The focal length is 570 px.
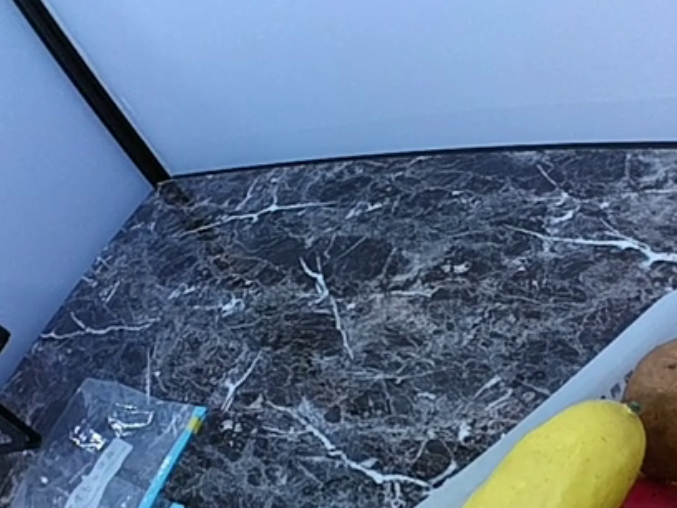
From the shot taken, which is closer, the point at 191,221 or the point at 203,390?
the point at 203,390

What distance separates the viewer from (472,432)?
15.13 inches

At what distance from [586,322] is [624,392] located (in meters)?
0.156

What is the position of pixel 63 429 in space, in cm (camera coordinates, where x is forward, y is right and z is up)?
(60.8, -33.3, -20.6)

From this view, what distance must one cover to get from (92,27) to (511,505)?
35.16 inches

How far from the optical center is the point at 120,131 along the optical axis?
0.960 metres

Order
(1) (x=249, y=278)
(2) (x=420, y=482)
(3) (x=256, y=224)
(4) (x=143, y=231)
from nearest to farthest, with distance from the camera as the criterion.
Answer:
(2) (x=420, y=482)
(1) (x=249, y=278)
(3) (x=256, y=224)
(4) (x=143, y=231)

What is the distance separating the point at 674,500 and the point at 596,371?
7.8 cm

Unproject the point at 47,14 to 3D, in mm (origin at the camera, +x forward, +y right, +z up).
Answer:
(827, -499, 408)

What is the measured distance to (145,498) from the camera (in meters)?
0.459

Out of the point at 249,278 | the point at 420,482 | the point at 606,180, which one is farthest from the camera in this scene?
the point at 249,278

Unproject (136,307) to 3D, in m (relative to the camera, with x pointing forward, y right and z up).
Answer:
(0.719, -0.267, -0.069)

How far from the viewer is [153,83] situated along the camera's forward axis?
2.788 ft

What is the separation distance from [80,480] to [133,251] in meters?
0.397

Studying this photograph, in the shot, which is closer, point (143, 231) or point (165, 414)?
point (165, 414)

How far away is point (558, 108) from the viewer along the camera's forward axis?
0.554 meters

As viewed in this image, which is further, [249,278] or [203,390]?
[249,278]

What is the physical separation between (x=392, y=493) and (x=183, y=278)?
0.434m

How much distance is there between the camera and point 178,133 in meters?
0.921

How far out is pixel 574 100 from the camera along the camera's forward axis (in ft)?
1.763

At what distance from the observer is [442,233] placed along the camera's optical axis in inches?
21.59

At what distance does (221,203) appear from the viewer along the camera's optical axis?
0.811 meters

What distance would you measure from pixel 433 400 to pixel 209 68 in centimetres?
56.9
